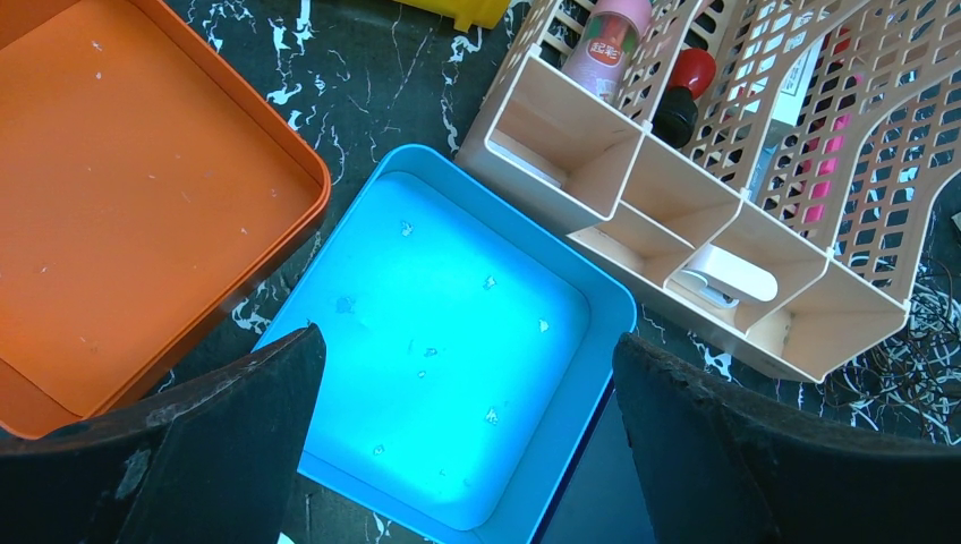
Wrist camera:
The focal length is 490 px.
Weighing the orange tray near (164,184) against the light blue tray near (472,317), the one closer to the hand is the light blue tray.
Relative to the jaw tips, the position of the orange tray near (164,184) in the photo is higher.
